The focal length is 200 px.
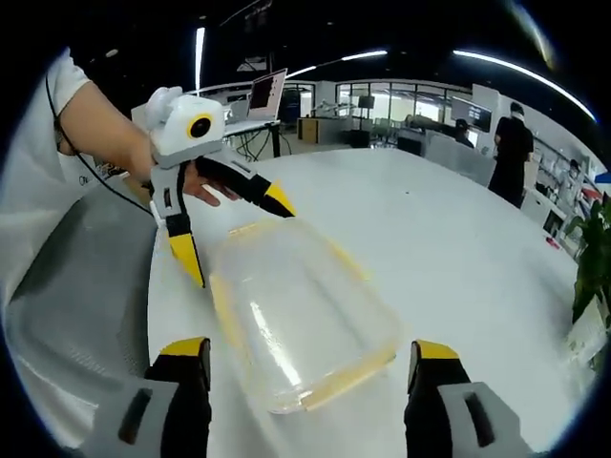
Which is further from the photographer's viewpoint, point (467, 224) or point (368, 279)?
point (467, 224)

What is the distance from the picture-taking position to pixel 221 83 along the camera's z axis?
414.2cm

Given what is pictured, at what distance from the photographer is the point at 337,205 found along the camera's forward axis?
15.74 inches

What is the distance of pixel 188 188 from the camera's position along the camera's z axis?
0.702ft

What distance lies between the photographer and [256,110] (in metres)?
0.79

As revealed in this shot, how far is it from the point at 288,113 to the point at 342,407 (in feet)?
19.71

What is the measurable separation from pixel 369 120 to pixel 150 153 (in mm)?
5567

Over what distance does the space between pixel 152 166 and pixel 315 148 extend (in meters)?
4.46

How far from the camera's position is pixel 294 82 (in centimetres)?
471.9

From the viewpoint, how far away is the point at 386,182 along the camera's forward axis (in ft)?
1.70

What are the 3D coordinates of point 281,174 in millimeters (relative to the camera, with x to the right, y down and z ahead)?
(-77, -206, 567)

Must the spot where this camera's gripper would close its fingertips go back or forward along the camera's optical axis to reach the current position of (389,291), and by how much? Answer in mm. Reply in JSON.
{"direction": "forward", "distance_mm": 99}

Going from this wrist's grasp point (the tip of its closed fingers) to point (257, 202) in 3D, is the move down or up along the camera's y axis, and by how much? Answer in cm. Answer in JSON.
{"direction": "up", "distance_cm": 10.1}

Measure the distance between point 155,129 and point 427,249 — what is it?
401 mm

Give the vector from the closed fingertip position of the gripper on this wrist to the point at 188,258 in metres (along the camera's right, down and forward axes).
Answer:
(-0.112, -0.043, 0.021)

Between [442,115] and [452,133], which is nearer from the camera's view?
[452,133]

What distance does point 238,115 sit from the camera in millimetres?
4791

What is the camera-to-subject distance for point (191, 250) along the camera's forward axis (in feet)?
0.49

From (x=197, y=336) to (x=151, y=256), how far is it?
0.770 ft

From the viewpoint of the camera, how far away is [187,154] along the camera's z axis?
0.16 metres

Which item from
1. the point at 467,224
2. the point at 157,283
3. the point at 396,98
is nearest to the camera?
the point at 157,283

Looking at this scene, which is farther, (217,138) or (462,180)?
(462,180)

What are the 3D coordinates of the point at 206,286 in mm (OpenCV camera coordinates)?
(-131, 56, 235)

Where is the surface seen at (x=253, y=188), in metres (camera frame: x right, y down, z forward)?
(-0.059, -0.061, 0.209)

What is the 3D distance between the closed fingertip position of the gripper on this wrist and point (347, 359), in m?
0.06

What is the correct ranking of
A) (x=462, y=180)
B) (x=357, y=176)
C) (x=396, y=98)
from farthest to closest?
(x=396, y=98) → (x=462, y=180) → (x=357, y=176)

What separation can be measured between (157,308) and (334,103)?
647.7 cm
